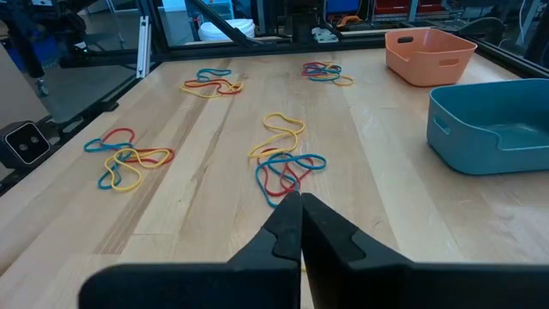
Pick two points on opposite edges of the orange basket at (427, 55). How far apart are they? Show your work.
Physical span: about 13.9 cm
Edges: (386, 57), (470, 57)
Apparent span = 470 - 386 = 84 px
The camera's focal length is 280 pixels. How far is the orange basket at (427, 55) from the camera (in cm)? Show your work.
Distance = focal length * physical span / apparent span = 280 * 13.9 / 84 = 46.3 cm
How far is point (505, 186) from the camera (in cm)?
26.8
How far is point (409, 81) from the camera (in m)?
0.474
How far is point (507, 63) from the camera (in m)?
0.509
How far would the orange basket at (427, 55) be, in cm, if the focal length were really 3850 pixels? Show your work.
Distance = focal length * physical span / apparent span = 3850 * 13.9 / 84 = 637.1 cm
